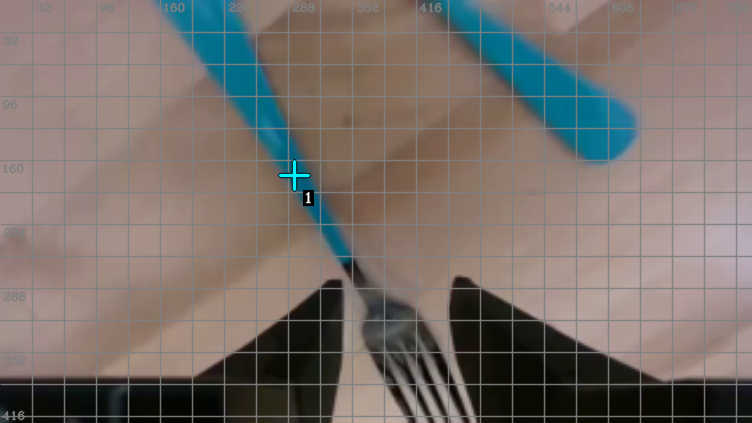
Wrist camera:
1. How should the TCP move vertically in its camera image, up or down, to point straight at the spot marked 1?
up
